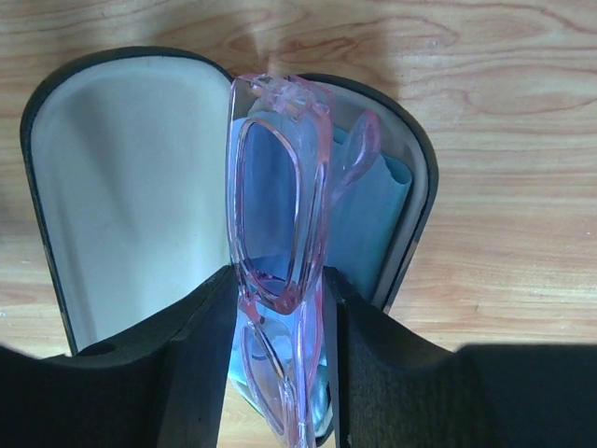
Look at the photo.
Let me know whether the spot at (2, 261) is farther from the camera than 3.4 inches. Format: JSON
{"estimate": true}
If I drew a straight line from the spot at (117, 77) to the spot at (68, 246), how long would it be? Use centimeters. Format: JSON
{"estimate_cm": 7.6}
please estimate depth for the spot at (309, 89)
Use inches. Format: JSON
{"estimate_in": 4.5}
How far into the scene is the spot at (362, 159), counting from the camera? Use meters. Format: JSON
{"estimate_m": 0.118}
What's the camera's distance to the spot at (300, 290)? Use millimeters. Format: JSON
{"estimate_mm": 134}
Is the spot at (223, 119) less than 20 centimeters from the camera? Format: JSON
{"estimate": true}
